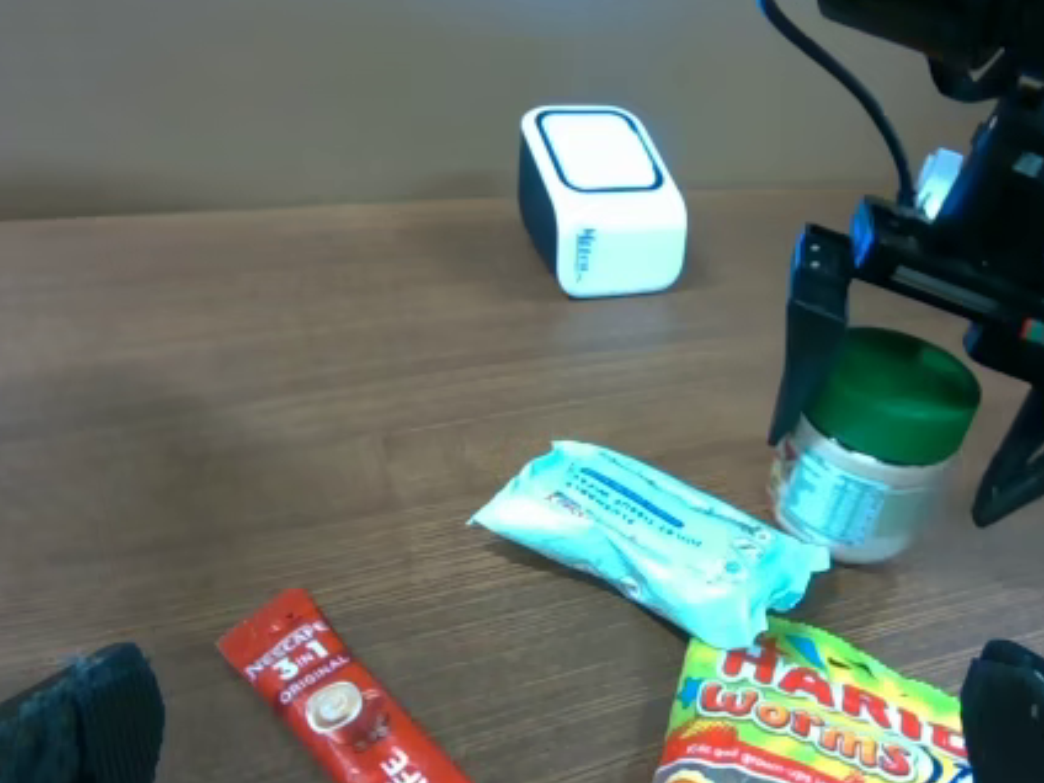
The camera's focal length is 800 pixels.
1. Suppose a robot drags the colourful candy bag near (811, 754) a little to the right. Relative to the image, is that away from the centre or toward the centre?
(A) away from the centre (B) toward the centre
(A) away from the centre
2. If crop_x is updated from the light blue packet near (609, 515)'s center x to the red sachet near (402, 781)'s center x, does the crop move toward the right or left?
(A) left (B) right
(A) left
3. Reading the picture downward from its upper edge, which comes last, the red sachet near (402, 781) or the light blue packet near (609, 515)?
(A) the light blue packet (B) the red sachet
(B) the red sachet
4. Suppose a bug flipped the camera feed horizontally. Would the light blue packet near (609, 515) then show up to the right or left of the red sachet near (402, 781)?
(A) right (B) left
(B) left
5. Which half of the photo could you skip when looking for the colourful candy bag near (811, 754), left or right?
(A) left (B) right
(A) left
